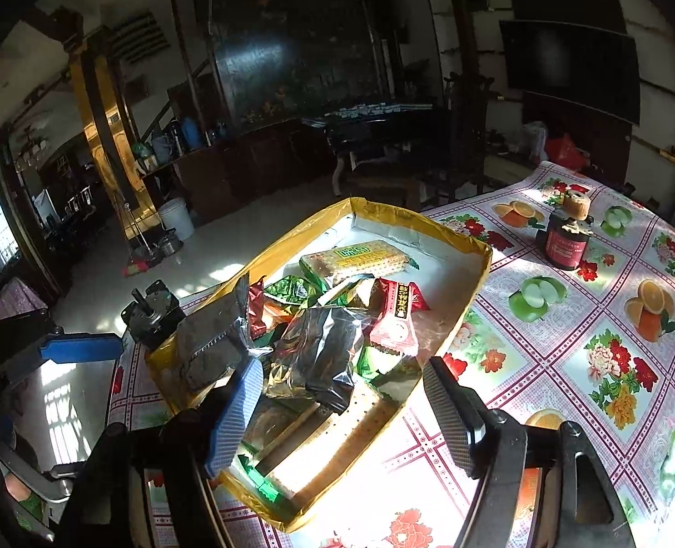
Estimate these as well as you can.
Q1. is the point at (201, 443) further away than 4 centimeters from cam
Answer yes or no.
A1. Yes

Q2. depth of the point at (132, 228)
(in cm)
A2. 220.2 centimeters

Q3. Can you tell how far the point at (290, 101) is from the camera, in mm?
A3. 2446 millimeters

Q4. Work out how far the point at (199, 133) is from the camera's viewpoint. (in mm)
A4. 2222 millimeters

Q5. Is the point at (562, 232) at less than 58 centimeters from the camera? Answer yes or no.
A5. Yes

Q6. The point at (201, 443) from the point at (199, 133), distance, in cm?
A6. 288.6 centimeters

